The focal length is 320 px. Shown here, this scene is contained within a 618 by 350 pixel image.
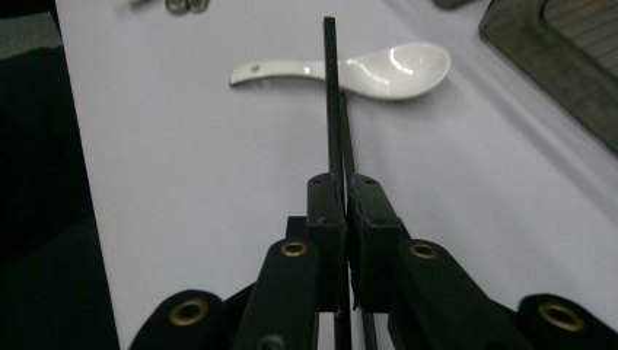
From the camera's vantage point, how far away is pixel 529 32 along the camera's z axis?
0.183 m

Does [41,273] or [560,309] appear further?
[41,273]

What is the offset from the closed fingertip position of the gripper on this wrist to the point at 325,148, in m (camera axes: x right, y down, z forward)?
(0.001, -0.022, 0.068)

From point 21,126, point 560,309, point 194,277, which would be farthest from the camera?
point 21,126

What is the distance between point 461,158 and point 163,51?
0.211 metres

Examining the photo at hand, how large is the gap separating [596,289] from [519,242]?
0.033 metres

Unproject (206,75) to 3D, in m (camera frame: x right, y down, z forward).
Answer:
(-0.069, -0.067, 0.214)

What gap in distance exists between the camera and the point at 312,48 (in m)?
0.220

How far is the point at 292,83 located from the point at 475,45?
0.127m

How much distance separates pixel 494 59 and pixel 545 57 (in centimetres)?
3.1

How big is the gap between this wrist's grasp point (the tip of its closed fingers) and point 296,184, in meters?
0.060

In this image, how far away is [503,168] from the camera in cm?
16.7

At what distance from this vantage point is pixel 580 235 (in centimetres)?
14.7

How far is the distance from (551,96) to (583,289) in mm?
113

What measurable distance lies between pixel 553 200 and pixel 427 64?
0.096 m

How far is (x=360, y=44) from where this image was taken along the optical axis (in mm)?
219

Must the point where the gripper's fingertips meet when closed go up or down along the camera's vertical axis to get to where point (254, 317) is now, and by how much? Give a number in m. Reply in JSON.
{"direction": "down", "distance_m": 0.016}

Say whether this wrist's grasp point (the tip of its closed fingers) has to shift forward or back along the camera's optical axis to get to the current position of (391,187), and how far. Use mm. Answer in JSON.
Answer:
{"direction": "forward", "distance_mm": 53}

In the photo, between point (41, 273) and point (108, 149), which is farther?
point (41, 273)

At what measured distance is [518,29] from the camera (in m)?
0.188

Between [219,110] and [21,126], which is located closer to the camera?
[219,110]

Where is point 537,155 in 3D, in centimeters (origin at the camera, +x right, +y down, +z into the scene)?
(12.3, -1.1, 17.0)

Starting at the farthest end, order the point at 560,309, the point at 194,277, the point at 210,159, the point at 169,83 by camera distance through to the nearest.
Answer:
1. the point at 169,83
2. the point at 210,159
3. the point at 194,277
4. the point at 560,309

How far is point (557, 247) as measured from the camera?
0.478ft

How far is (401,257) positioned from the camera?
0.067 metres

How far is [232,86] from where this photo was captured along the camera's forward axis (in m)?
0.207

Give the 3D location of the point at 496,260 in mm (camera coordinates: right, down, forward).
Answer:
(86, 39, 144)
